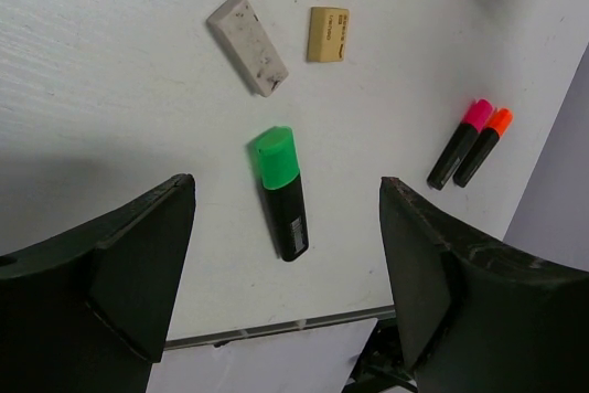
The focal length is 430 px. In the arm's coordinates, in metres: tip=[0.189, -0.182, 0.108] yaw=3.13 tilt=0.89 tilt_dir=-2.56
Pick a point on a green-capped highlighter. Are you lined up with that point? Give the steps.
Green-capped highlighter: pixel (281, 190)
Where the gripper would land if lowered straight down: (150, 113)
Gap right in the image ≈ 0.070 m
Gap up in the image ≈ -0.067 m
Image right, in the arm's axes = (cos(yaw), sin(yaw)) = (cos(3.13), sin(3.13)) = (-1.000, 0.012)
Image up, in the arm's axes = (-sin(yaw), cos(yaw)) = (-0.012, -1.000)
Move = gap right · image right + gap up · image up = 0.070 · (-1.000, 0.012) + (-0.067) · (-0.012, -1.000) = (-0.069, 0.068) m
Goal = tip + move = (0.189, -0.182) + (-0.069, 0.068) = (0.120, -0.114) m
Distance to move = √((-0.069)² + 0.068²) = 0.097 m
Lined up (within 0.02 m)? 0.097 ≥ 0.02, so no
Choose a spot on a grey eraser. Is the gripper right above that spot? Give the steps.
Grey eraser: pixel (247, 61)
Where the gripper would land if lowered straight down: (150, 113)
Gap right in the image ≈ 0.051 m
Gap up in the image ≈ 0.019 m
Image right, in the arm's axes = (cos(yaw), sin(yaw)) = (cos(3.13), sin(3.13)) = (-1.000, 0.012)
Image up, in the arm's axes = (-sin(yaw), cos(yaw)) = (-0.012, -1.000)
Move = gap right · image right + gap up · image up = 0.051 · (-1.000, 0.012) + 0.019 · (-0.012, -1.000) = (-0.051, -0.018) m
Goal = tip + move = (0.189, -0.182) + (-0.051, -0.018) = (0.138, -0.200) m
Distance to move = √((-0.051)² + (-0.018)²) = 0.054 m
Lined up (within 0.02 m)? 0.054 ≥ 0.02, so no
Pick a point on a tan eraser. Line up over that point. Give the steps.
Tan eraser: pixel (328, 34)
Where the gripper would land if lowered straight down: (150, 113)
Gap right in the image ≈ 0.111 m
Gap up in the image ≈ 0.024 m
Image right, in the arm's axes = (cos(yaw), sin(yaw)) = (cos(3.13), sin(3.13)) = (-1.000, 0.012)
Image up, in the arm's axes = (-sin(yaw), cos(yaw)) = (-0.012, -1.000)
Move = gap right · image right + gap up · image up = 0.111 · (-1.000, 0.012) + 0.024 · (-0.012, -1.000) = (-0.111, -0.023) m
Goal = tip + move = (0.189, -0.182) + (-0.111, -0.023) = (0.078, -0.205) m
Distance to move = √((-0.111)² + (-0.023)²) = 0.113 m
Lined up already (within 0.02 m)? 0.113 ≥ 0.02, so no
